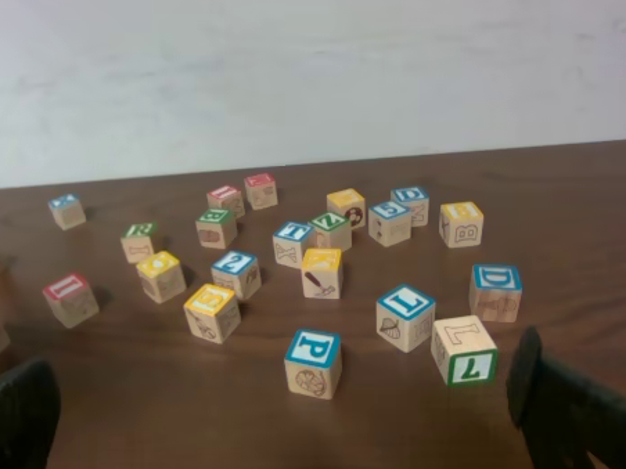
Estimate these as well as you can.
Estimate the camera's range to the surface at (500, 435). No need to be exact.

0.26 meters.

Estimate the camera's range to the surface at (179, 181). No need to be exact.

0.61 meters.

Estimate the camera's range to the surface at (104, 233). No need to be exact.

0.50 meters.

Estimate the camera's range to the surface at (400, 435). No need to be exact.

0.27 meters.

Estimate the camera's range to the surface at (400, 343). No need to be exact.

0.32 meters.

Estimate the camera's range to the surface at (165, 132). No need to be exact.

0.60 meters.

